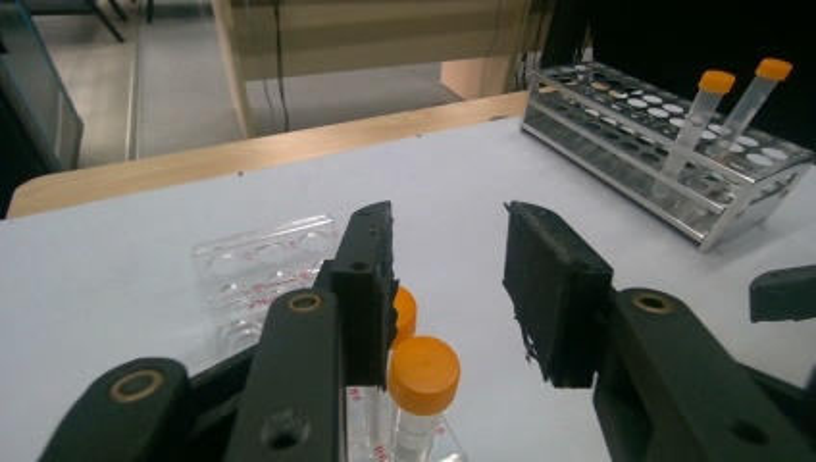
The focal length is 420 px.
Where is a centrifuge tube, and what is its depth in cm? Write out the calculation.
Position in the image: (424, 370)
Edges: (393, 399), (453, 399)
Span in the image = 453 - 393 = 60 px
True span ≈ 1.7 cm
Depth = focal length × true span / span in the image = 420 × 1.7 / 60 = 11.9 cm
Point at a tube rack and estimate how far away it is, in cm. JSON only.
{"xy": [599, 114], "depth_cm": 42.5}
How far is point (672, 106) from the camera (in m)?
0.403
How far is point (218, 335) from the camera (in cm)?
18.8
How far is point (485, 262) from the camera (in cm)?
33.1
